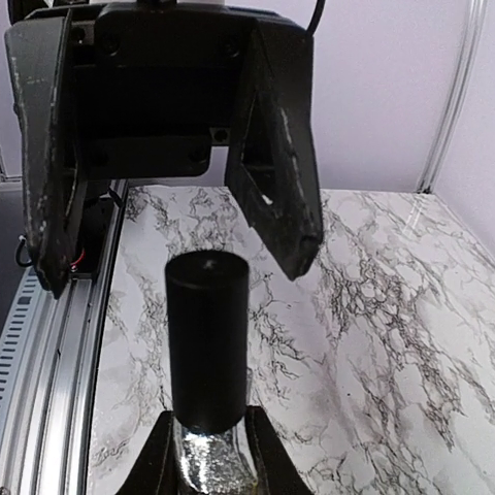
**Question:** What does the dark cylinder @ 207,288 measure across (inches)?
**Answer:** ~0.5 inches

